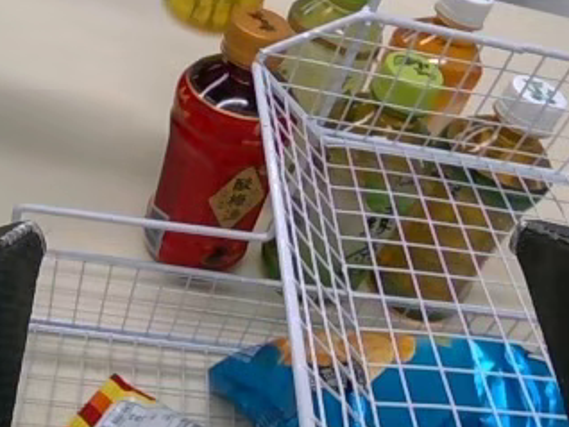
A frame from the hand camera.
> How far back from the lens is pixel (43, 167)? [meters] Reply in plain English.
The distance between the lens and pixel (43, 167) is 0.409m.
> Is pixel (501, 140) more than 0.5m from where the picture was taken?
nope
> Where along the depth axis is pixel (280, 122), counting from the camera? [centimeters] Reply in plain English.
Relative to the camera, pixel (280, 122) sits at a depth of 23.6cm.
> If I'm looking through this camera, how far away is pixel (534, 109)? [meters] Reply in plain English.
Looking through the camera, pixel (534, 109) is about 0.336m away.
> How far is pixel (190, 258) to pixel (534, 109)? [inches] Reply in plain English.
The distance from pixel (190, 258) to pixel (534, 109) is 7.3in.
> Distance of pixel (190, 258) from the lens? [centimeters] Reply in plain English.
The camera is separated from pixel (190, 258) by 37.0cm.
